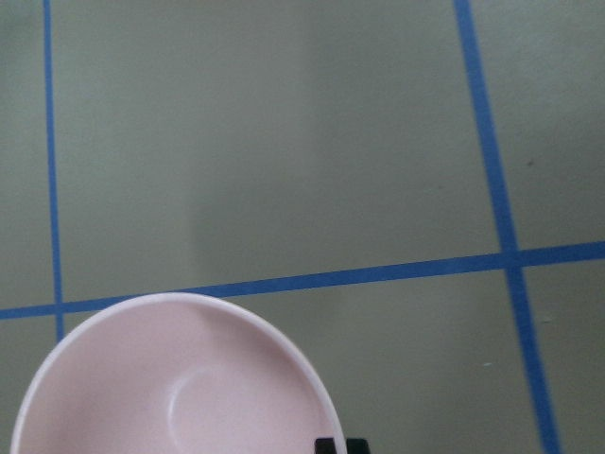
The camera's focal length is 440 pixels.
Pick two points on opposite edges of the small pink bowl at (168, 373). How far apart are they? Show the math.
Actual size ≈ 11.0 cm
Edges: (37, 373), (315, 373)
Size in pixels = 315 − 37 = 278 px
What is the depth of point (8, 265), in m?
0.444
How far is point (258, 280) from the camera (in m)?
0.331
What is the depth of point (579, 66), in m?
0.260
